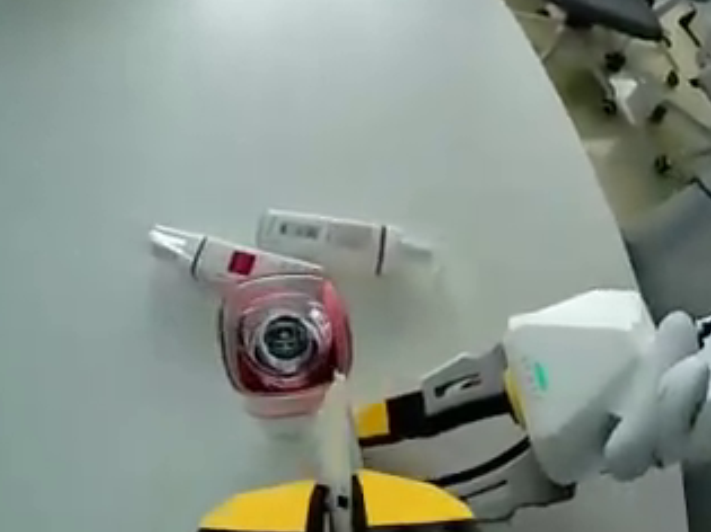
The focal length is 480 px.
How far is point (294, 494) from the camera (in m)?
0.100
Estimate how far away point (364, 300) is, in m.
0.320
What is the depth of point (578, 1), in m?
1.193
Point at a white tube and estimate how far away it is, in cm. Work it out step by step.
Location: (350, 246)
Opposite edges: (259, 234), (429, 258)
Size in the image = sqrt((429 - 259)^2 + (258 - 234)^2) = 172 px
Actual size ≈ 11.3 cm
Depth = focal length * actual size / size in the image = 480 * 11.3 / 172 = 31.5 cm
